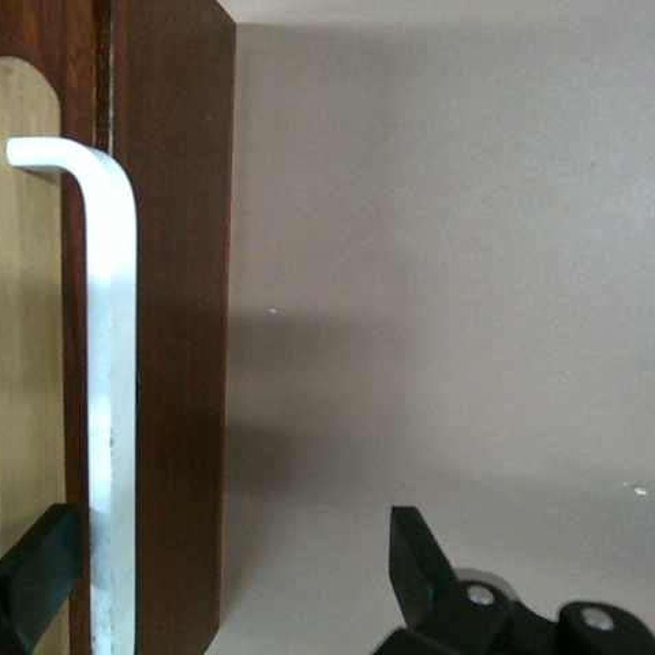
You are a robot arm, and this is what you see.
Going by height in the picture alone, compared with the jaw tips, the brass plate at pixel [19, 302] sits higher.
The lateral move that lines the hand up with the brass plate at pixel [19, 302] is 6 centimeters left.
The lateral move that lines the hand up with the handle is 3 centimeters left.
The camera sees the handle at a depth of 14 centimeters.
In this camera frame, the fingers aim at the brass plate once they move up.
